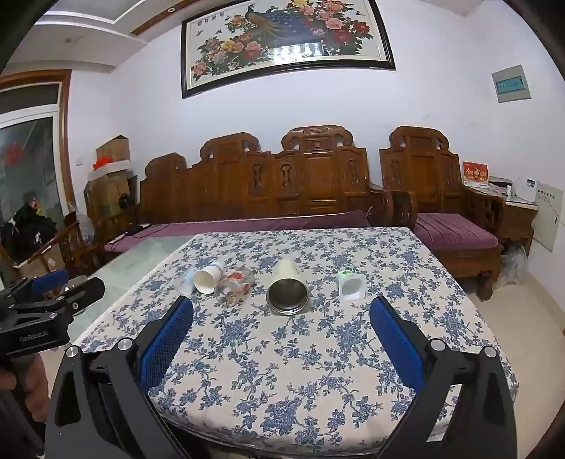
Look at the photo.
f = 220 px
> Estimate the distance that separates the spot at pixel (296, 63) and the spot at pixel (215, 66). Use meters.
~0.70 meters
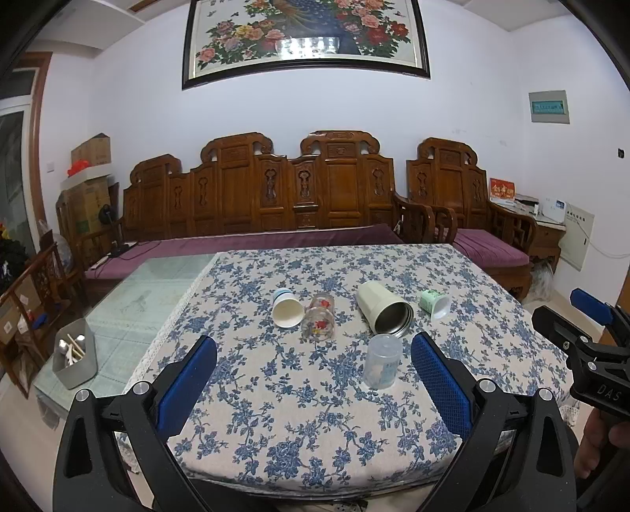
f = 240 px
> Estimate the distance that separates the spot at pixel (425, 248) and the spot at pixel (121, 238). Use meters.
~2.11 meters
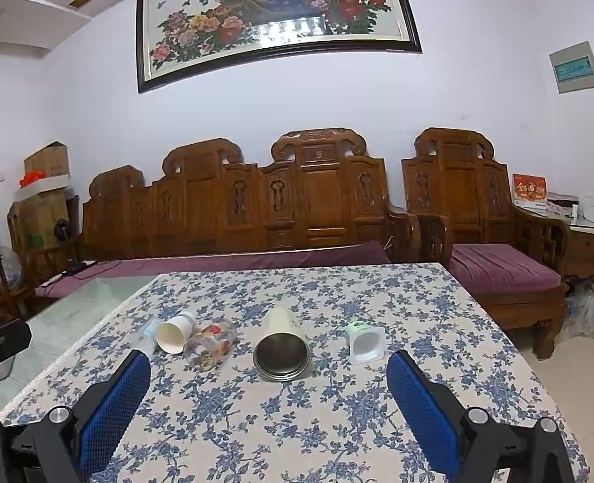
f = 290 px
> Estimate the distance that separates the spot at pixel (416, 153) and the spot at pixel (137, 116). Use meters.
~1.79 meters
